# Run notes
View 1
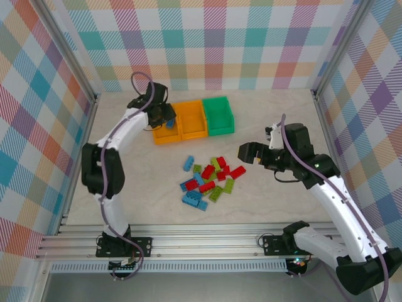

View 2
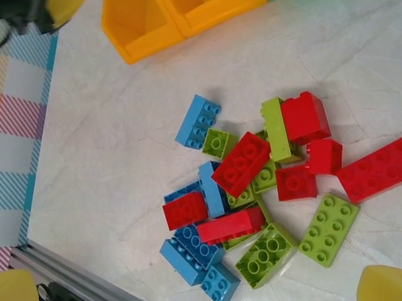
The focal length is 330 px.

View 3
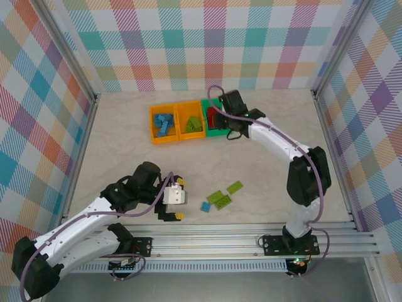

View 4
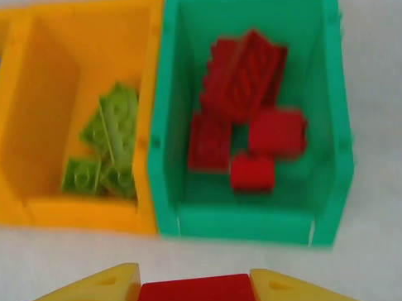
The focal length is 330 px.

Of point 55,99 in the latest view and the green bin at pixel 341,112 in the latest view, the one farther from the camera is point 55,99 in the latest view.
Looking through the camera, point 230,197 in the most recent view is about 267 millimetres away.
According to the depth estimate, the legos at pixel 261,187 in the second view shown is 352 millimetres from the camera.
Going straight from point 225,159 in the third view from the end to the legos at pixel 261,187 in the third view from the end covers 50 millimetres.
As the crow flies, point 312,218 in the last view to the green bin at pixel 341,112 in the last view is 70 millimetres.
